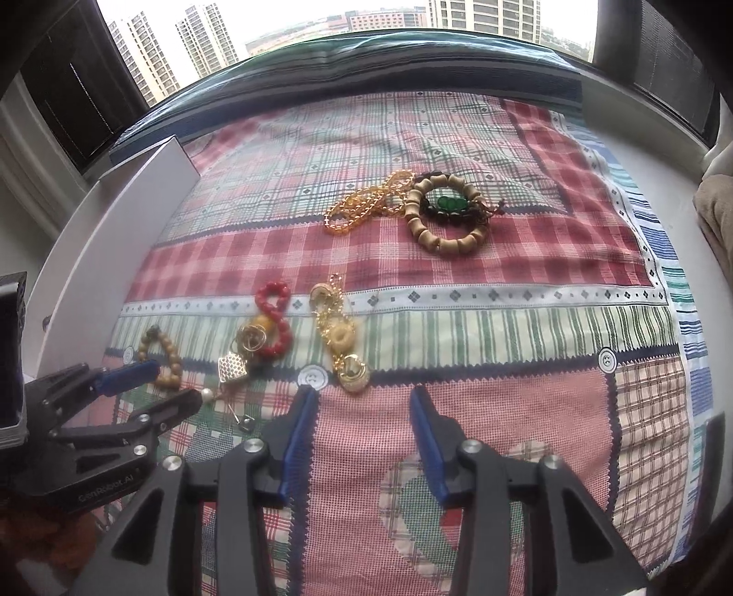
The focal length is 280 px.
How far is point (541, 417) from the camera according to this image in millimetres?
165

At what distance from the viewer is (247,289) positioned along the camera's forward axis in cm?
25.3

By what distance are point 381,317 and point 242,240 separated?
0.183 metres

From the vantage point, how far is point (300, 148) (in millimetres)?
357

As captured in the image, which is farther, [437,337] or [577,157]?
[577,157]

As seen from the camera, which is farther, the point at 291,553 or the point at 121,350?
the point at 121,350

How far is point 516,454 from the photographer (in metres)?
0.156

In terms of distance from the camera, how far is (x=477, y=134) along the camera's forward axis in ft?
1.050

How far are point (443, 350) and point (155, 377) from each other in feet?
0.738

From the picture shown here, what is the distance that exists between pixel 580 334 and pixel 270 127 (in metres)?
0.527

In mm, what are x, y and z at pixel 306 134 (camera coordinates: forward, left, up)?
(364, 85, 283)

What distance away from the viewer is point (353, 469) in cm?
17.0

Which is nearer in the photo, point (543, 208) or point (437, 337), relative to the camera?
point (437, 337)

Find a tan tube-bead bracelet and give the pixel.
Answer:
[415, 216]

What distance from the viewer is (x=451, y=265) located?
230 mm

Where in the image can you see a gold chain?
(341, 337)

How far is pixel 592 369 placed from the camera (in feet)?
0.555

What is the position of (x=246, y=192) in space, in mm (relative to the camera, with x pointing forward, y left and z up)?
(326, 152, 165)

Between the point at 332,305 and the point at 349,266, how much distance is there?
1.58 inches

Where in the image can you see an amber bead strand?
(348, 216)
